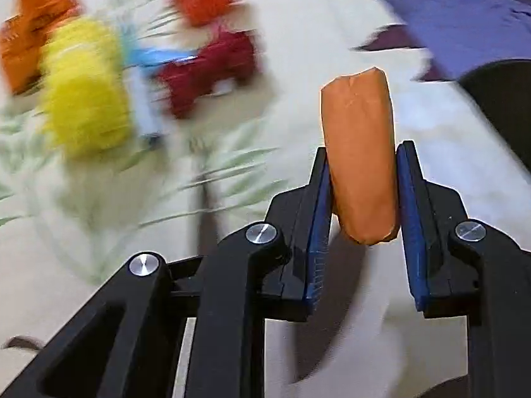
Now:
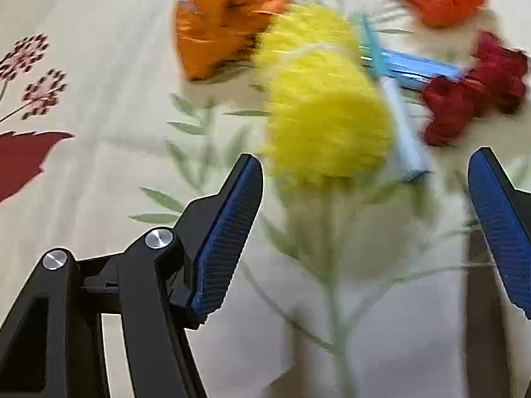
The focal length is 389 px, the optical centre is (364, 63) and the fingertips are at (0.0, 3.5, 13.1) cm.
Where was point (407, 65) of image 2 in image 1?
[161, 57]
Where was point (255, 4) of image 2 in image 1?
[49, 25]
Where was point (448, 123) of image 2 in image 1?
[175, 96]
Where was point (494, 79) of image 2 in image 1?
[219, 57]
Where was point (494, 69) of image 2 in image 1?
[220, 49]
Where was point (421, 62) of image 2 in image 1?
[173, 54]
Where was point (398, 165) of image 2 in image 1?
[138, 134]
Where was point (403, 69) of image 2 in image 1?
[157, 62]
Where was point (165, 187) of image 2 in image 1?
out of view
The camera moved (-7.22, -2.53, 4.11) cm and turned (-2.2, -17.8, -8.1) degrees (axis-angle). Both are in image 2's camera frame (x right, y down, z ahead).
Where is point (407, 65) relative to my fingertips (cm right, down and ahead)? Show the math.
Match in image 1: (161, 57)
Lens distortion: too large to triangulate
Depth by eye ≈ 19.5 cm
Right of the camera = (x − centre x) × depth / focal length = (407 − 364) × 19.5 / 389 = 2.2 cm
Down from the camera = (y − centre y) × depth / focal length = (65 − 63) × 19.5 / 389 = 0.1 cm
From the fingertips = (right, down, depth) − fingertips = (2.2, 0.1, 19.5) − (0.0, 3.5, 13.1) = (2.2, -3.4, 6.4) cm
Would closing now pinch that exact spot? no
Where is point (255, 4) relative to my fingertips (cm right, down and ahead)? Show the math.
Match in image 1: (49, 25)
Lens distortion: too large to triangulate
Depth by eye ≈ 20.2 cm
Right of the camera ≈ -5.9 cm
Down from the camera ≈ -3.2 cm
From the fingertips = (right, down, depth) − fingertips = (-5.9, -3.2, 20.2) − (0.0, 3.5, 13.1) = (-5.9, -6.7, 7.1) cm
Would closing now pinch that exact spot? no
